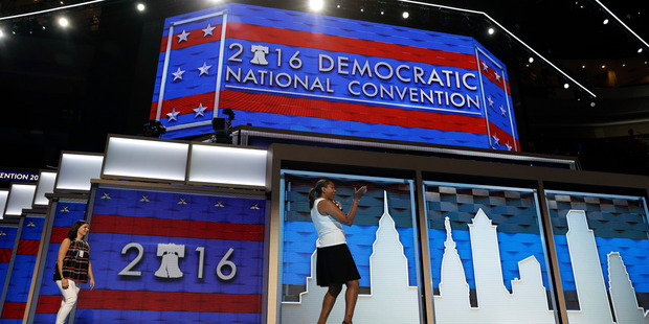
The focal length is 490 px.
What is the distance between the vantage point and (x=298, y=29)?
995cm

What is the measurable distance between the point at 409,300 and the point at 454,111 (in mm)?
5964

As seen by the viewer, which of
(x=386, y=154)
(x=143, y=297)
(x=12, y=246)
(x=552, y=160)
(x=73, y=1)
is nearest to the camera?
(x=143, y=297)

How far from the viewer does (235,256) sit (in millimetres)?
4711

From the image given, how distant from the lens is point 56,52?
14.5 meters

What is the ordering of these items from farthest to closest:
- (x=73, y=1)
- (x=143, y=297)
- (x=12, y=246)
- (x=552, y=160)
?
(x=73, y=1) → (x=12, y=246) → (x=552, y=160) → (x=143, y=297)

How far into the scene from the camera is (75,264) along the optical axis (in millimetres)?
4262

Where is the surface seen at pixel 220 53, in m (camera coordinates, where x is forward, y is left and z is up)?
(9.29, 1.97, 2.05)

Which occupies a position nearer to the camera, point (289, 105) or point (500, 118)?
point (289, 105)

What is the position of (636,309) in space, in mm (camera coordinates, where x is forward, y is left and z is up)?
(5457, -3472, -1646)

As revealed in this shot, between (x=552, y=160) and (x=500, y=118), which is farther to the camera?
(x=500, y=118)

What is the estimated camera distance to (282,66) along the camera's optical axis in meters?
9.45

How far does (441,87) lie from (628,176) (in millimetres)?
4657

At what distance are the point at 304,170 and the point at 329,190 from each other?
2.72 feet

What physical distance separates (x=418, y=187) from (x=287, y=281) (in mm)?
1708

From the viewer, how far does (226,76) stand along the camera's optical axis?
9.00m

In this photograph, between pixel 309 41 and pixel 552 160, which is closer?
pixel 552 160

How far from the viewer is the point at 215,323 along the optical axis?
14.5 feet

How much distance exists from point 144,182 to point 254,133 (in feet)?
4.60

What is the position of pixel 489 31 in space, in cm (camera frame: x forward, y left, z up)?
(1111, -373, 295)

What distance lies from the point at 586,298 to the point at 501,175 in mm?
1594

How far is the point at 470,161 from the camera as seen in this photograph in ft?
18.2

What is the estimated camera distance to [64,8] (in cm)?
984
